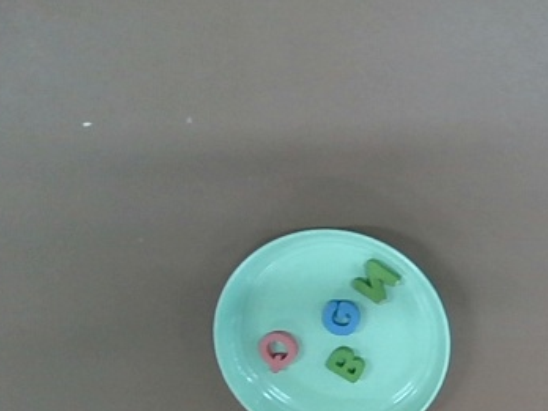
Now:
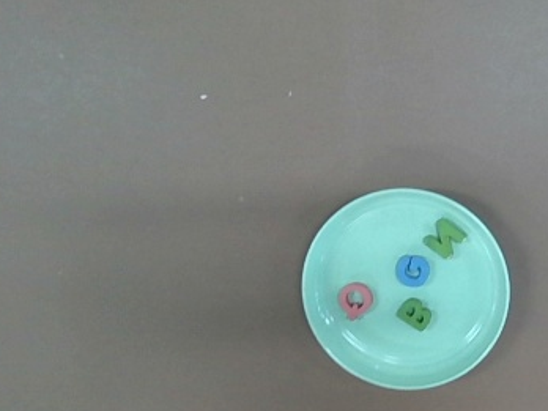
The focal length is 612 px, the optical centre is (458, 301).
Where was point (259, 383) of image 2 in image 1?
out of view
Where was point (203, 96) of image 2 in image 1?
[86, 124]
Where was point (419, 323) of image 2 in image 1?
[351, 374]
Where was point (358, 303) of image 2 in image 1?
[281, 353]
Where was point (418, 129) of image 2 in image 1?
[339, 159]
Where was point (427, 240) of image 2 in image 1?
[356, 283]
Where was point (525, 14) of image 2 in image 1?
[457, 26]
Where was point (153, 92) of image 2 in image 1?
[24, 119]
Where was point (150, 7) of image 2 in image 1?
[10, 17]
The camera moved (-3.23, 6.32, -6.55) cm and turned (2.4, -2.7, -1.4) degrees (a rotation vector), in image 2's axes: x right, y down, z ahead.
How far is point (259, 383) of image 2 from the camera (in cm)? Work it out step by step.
Match in image 1: out of view, so can't triangulate
Estimated depth ≈ 64.2 cm
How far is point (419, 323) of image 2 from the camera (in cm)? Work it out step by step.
Match in image 1: (351, 374)
Lens distortion: small
Without the rotation = (351, 374) rotated by (-2.4, 2.7, 1.4) degrees = (378, 397)
Parallax in y = 397 - 323 = 74 px
Pixels from centre = 397 - 301 = 96 px
Depth = (focal length * move down - pixels from centre * move ahead) / parallax = (612 * 6.32 - 96 * (-6.55)) / 74 = (3867.84 - (-628.8)) / 74 = 4496.64 / 74 = 60.8 cm
